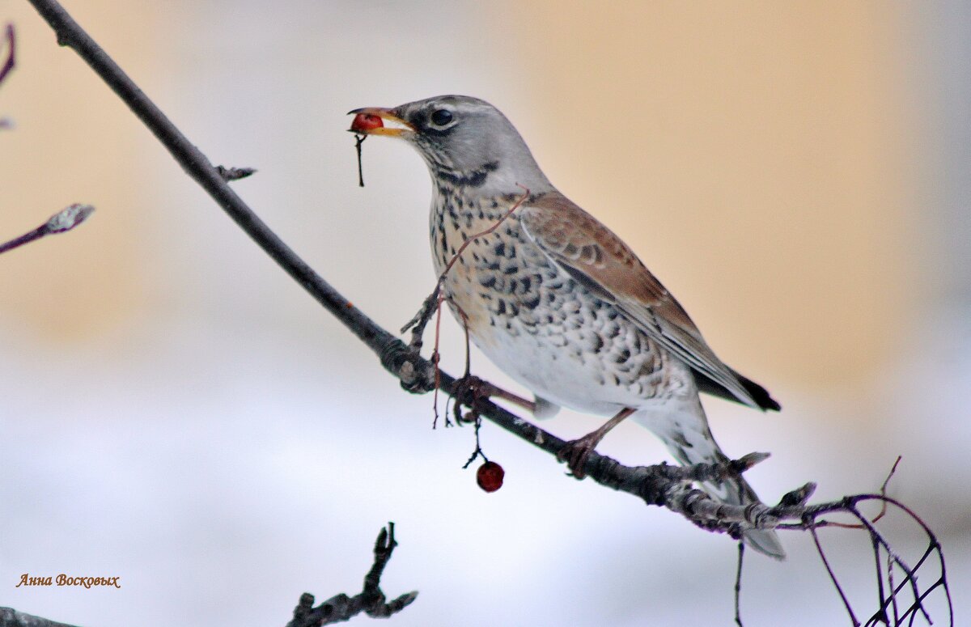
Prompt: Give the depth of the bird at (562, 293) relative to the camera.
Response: approx. 52.9 centimetres

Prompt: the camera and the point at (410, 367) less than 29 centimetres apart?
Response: no

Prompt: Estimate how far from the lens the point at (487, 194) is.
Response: approx. 53.3 centimetres

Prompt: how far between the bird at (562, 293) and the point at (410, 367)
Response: approx. 10.1 centimetres

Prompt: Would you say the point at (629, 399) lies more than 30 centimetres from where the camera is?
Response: yes

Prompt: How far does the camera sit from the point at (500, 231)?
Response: approx. 52.8 centimetres

